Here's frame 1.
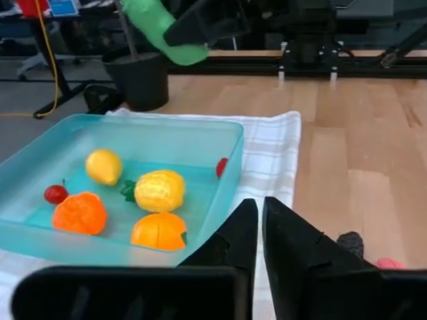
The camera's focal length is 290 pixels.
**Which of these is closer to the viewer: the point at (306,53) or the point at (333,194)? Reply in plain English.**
Pretty sure it's the point at (333,194).

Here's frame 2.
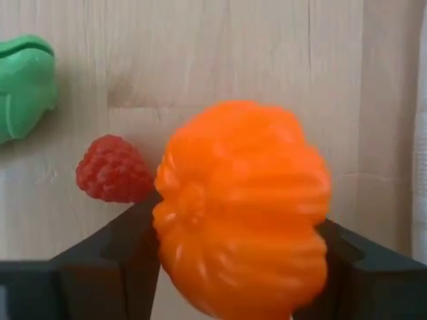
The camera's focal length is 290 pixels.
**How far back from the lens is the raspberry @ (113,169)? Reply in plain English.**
Depth: 9.6 cm.

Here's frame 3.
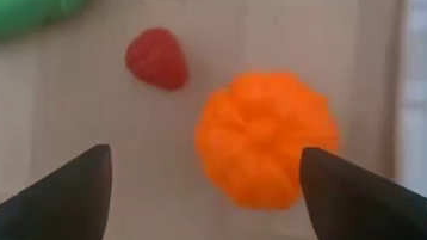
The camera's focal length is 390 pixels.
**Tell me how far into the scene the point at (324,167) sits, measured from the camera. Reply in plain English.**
The point at (324,167) sits about 9.6 cm away.

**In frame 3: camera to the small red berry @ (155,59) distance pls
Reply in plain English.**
The small red berry @ (155,59) sits about 15.4 cm away.

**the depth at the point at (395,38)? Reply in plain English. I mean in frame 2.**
Close to 10.8 cm.

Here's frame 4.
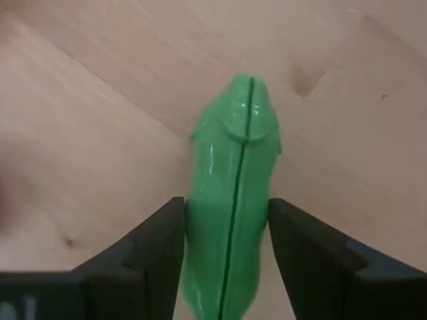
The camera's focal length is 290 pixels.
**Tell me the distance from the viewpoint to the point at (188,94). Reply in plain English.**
13.5 cm.

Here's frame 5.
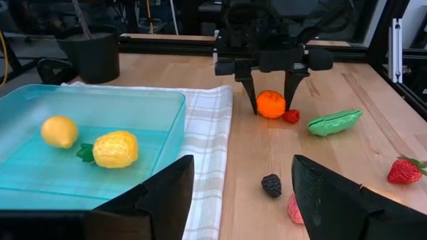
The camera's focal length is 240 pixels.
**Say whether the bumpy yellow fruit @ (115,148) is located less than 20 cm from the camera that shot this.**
No

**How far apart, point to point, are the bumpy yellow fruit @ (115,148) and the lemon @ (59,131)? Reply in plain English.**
roughly 10.0 cm

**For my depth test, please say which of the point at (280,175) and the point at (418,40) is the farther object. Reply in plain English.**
The point at (418,40) is more distant.

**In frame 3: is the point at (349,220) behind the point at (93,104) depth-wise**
No

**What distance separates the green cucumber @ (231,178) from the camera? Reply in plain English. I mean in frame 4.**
It's about 10.4 cm away.

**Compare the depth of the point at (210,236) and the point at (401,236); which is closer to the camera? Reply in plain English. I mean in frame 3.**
Going with the point at (401,236).

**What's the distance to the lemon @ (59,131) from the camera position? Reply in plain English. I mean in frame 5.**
It's 32.5 cm away.

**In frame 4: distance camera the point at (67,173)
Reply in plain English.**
13.5 cm.

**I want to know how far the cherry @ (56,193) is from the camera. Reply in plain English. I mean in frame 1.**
Close to 35.5 cm.

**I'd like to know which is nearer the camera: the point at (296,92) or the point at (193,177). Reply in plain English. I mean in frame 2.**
The point at (193,177) is closest.

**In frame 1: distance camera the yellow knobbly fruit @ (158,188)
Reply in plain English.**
Looks like 29.9 cm.

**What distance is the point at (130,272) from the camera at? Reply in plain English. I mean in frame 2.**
It's about 6.0 cm away.

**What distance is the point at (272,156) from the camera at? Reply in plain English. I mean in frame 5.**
Close to 33.4 cm.

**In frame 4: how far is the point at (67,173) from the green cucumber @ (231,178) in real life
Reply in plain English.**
8.2 cm or so.

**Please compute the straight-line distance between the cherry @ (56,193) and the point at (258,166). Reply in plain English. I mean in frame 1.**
My estimate is 24.8 cm.

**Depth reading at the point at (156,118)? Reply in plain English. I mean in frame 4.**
I'd say 13.5 cm.

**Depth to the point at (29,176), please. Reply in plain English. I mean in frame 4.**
Maybe 13.5 cm.

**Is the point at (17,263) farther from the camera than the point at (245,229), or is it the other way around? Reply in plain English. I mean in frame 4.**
The more distant is the point at (17,263).

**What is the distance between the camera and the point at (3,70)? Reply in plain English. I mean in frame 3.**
Looks like 17.7 cm.

